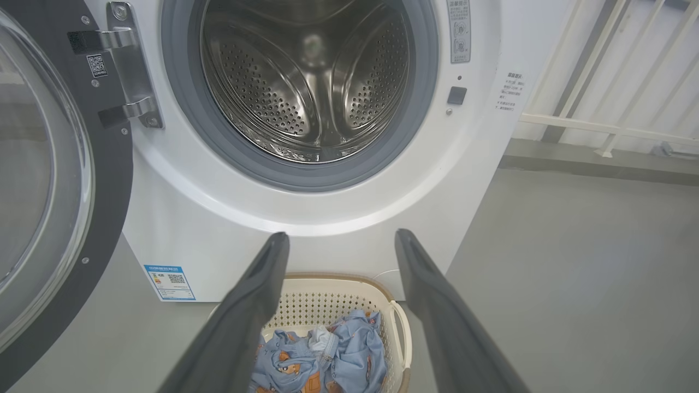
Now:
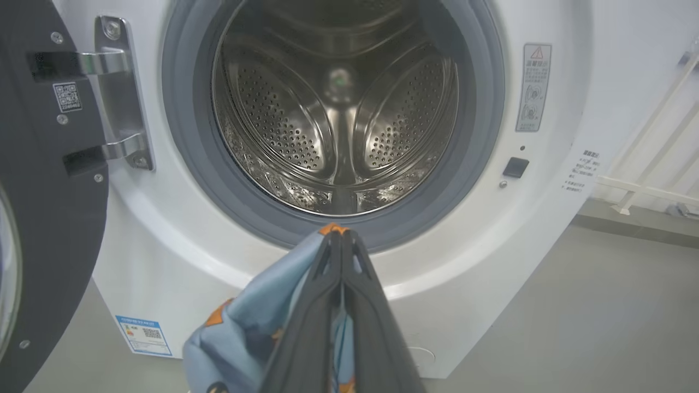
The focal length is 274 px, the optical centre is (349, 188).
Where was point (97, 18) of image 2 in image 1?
[107, 4]
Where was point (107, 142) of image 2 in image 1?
[127, 102]
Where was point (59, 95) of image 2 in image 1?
[91, 64]
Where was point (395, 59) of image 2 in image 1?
[360, 22]
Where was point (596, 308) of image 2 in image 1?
[575, 238]
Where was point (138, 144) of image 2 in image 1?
[149, 106]
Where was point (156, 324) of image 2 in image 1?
[179, 269]
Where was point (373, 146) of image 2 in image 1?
[352, 106]
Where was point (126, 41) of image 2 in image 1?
[132, 21]
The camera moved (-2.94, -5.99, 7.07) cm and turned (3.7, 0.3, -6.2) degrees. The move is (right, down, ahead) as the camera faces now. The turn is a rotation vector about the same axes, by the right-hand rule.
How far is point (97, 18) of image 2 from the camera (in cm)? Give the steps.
In image 1: (107, 4)
Lens distortion: too large to triangulate
Depth by eye ≈ 18.3 cm
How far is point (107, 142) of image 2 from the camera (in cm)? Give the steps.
In image 1: (127, 102)
Lens distortion: too large to triangulate
Depth by eye ≈ 22.3 cm
